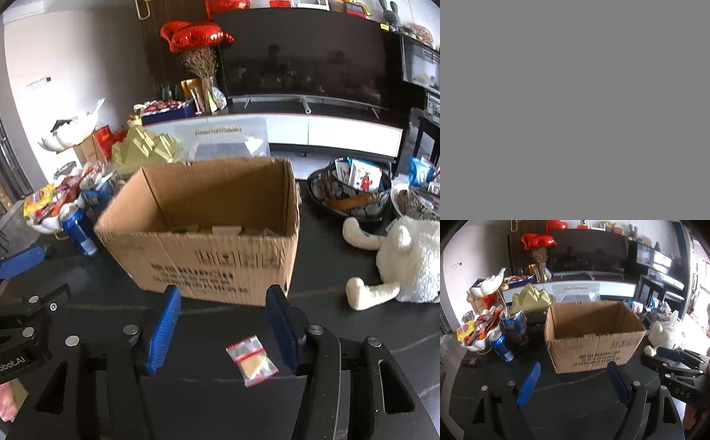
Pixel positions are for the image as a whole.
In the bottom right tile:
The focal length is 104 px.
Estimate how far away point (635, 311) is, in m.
0.430
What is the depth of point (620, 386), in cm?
7.3
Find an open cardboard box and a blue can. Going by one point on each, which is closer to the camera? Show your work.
Open cardboard box: pixel (592, 342), depth ≈ 20.1 cm
Blue can: pixel (501, 345), depth ≈ 26.8 cm
Depths: 20.1 < 26.8
Closer: open cardboard box
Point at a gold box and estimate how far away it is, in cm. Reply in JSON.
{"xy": [531, 299], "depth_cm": 38.7}
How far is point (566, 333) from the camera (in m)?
0.377
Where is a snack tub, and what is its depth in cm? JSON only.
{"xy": [516, 326], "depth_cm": 31.1}
